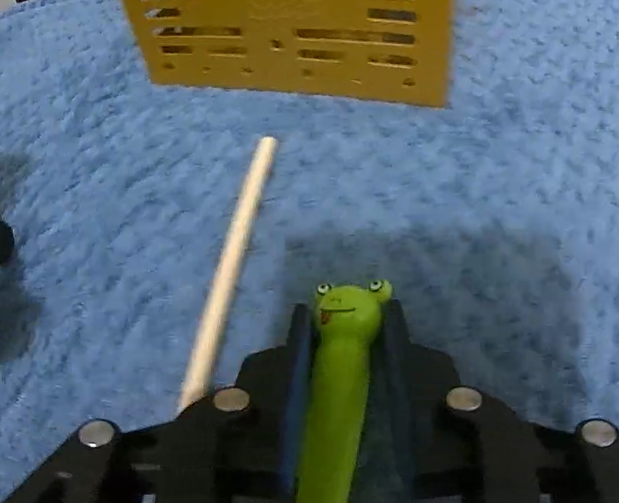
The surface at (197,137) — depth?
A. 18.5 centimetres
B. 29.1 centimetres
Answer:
A
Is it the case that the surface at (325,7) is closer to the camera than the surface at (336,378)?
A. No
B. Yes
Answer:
A
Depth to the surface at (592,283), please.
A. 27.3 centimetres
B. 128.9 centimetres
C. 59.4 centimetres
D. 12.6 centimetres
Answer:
D
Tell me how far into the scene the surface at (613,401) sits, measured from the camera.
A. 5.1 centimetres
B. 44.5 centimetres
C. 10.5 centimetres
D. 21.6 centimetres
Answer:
C
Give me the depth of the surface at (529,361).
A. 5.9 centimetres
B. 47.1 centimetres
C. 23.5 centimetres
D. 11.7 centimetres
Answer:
D
